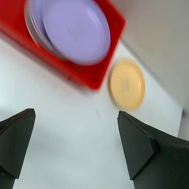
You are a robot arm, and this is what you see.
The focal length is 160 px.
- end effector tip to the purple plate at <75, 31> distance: 354 millimetres
